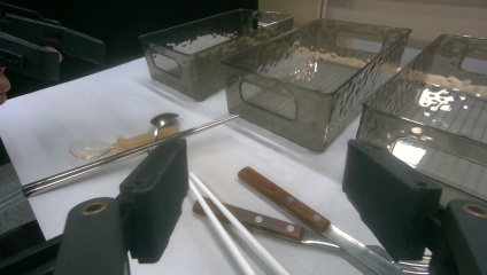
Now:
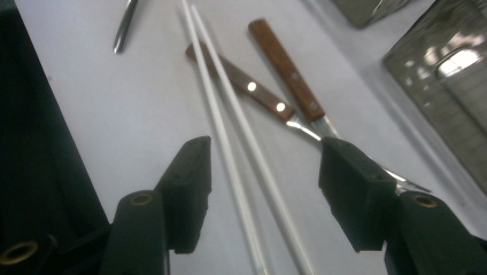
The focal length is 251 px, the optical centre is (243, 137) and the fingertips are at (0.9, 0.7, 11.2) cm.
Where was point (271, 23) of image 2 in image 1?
[255, 167]
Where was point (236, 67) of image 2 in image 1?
[239, 207]
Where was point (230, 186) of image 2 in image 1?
out of view
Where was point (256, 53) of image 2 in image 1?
[251, 192]
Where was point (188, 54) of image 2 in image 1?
[195, 210]
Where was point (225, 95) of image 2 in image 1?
[238, 235]
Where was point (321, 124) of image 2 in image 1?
[331, 232]
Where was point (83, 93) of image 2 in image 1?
out of view
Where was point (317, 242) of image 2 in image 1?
out of view
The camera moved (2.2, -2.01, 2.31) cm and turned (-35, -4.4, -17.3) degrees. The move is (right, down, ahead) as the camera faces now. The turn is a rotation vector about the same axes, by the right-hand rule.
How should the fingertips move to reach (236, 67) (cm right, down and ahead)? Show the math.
In image 1: (239, 207)
Lens distortion: small
Without the rotation = (239, 207) rotated by (35, 4.4, 17.3) degrees = (262, 49)
Disparity in x = 262 - 236 = 26 px
Pixels from centre = 262 - 243 = 19 px
Depth = (focal length * move right - pixels from centre * move ahead) / disparity = (251 * 2.2 - 19 * 2.31) / 26 = (552.2 - 43.89) / 26 = 508.31 / 26 = 19.6 cm
Right of the camera = (x - centre x) * depth / focal length = (236 - 243) * 19.6 / 251 = -0.5 cm
Down from the camera = (y - centre y) * depth / focal length = (67 - 137) * 19.6 / 251 = -5.5 cm
Offset = (right, down, depth) - fingertips = (-0.5, -5.5, 19.6) - (0.9, 0.7, 11.2) = (-1.4, -6.2, 8.4) cm
Between the fingers? no
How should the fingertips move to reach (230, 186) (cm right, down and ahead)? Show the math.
In image 1: out of view, so can't triangulate
Depth by eye ≈ 17.7 cm
Right of the camera = (x - centre x) * depth / focal length = (230 - 243) * 17.7 / 251 = -0.9 cm
Down from the camera = (y - centre y) * depth / focal length = (186 - 137) * 17.7 / 251 = 3.5 cm
Offset = (right, down, depth) - fingertips = (-0.9, 3.5, 17.7) - (0.9, 0.7, 11.2) = (-1.8, 2.8, 6.5) cm
Between the fingers? no
